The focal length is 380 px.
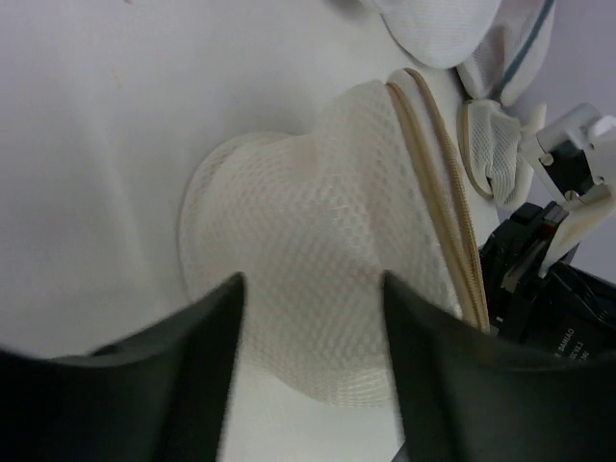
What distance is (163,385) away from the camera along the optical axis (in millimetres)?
71

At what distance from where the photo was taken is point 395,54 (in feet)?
1.403

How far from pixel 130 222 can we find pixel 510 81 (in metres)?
0.536

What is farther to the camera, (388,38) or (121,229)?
(388,38)

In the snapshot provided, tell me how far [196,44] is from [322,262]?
16.6 centimetres

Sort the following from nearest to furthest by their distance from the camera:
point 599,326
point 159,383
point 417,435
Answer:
point 159,383 → point 417,435 → point 599,326

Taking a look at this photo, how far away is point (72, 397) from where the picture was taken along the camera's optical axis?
48 mm

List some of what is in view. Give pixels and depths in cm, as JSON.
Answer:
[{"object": "laundry bag", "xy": [318, 202], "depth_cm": 16.2}]

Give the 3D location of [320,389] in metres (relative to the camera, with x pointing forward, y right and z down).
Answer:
(0.164, 0.003, 0.068)

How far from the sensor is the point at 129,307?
173 millimetres

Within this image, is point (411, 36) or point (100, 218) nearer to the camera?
point (100, 218)

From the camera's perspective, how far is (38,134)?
15.8 cm

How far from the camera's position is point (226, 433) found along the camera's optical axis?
0.199 m

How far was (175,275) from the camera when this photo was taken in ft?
0.631

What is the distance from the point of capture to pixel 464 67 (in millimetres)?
533

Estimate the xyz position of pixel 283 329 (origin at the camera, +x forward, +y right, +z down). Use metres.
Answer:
(0.162, -0.013, 0.042)

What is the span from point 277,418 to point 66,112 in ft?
0.646

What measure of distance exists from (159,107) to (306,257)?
12.2cm
